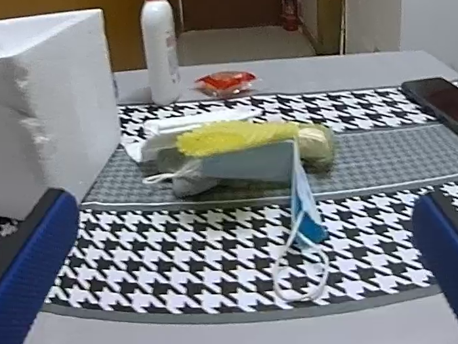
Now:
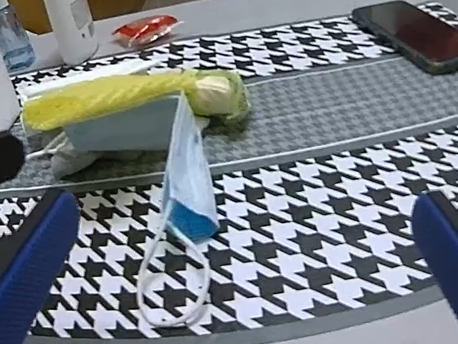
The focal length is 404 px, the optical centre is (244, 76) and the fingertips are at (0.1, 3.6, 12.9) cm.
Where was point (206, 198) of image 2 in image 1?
[317, 216]
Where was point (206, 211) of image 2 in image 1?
[321, 225]
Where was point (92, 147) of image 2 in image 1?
[215, 175]
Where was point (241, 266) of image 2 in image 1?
[344, 261]
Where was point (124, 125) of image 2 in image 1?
[245, 160]
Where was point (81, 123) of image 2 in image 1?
[222, 155]
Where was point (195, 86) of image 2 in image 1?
[298, 135]
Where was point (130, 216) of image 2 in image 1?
[251, 228]
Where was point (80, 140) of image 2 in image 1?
[209, 169]
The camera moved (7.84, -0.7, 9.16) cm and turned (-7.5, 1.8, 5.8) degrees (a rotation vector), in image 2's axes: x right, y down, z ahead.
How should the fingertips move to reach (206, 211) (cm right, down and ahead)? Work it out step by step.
Match in image 1: (321, 225)
Lens distortion: too large to triangulate
Estimated depth ~ 21.0 cm
Right of the camera ~ -2.1 cm
Down from the camera ~ 7.3 cm
Offset = (right, down, depth) - fingertips = (-2.1, 7.3, 21.0) - (0.1, 3.6, 12.9) = (-2.2, 3.7, 8.1) cm
Between the fingers? no
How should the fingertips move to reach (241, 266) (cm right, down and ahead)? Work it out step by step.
Match in image 1: (344, 261)
Lens distortion: too large to triangulate
Estimated depth ~ 19.5 cm
Right of the camera ~ -0.2 cm
Down from the camera ~ 9.9 cm
Offset = (right, down, depth) - fingertips = (-0.2, 9.9, 19.5) - (0.1, 3.6, 12.9) = (-0.3, 6.3, 6.6) cm
Between the fingers? no
